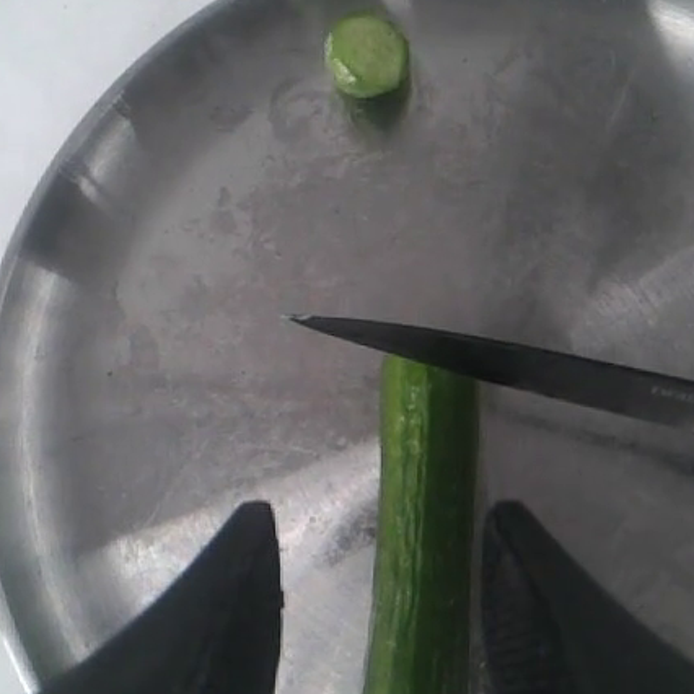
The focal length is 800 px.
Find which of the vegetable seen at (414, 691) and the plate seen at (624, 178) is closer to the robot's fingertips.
the vegetable
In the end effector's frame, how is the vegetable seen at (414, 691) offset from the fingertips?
right by 0.8 cm, then down by 5.6 cm, then forward by 3.3 cm
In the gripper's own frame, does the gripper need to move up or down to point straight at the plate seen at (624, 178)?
up
